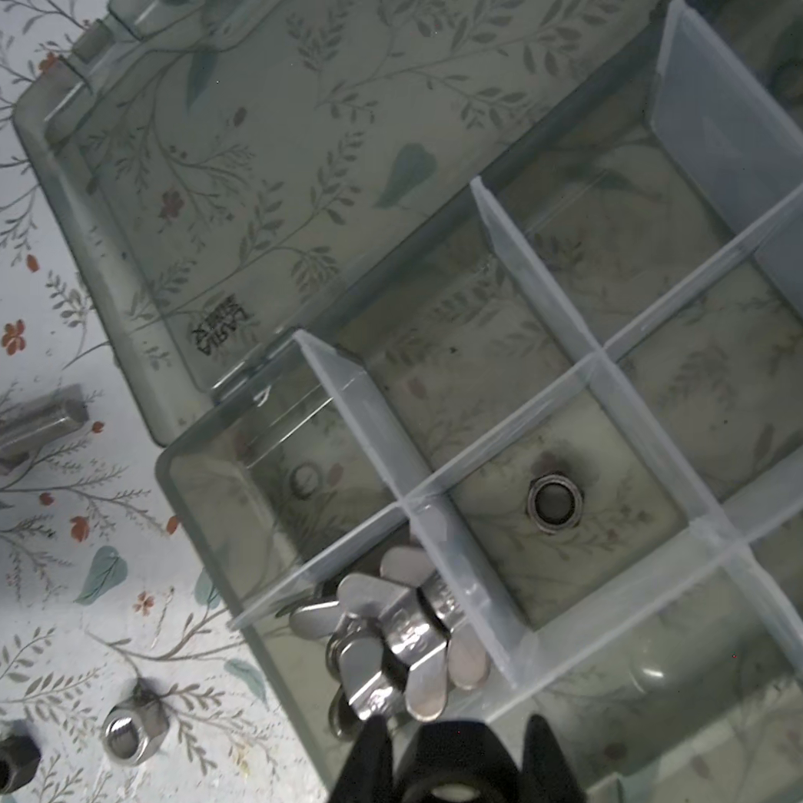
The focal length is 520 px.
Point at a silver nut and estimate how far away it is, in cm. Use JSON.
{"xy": [134, 728], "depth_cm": 23.4}
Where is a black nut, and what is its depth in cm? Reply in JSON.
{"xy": [11, 760], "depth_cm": 24.3}
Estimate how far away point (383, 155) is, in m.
0.23
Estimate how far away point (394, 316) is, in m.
0.21
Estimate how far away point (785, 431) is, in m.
0.19
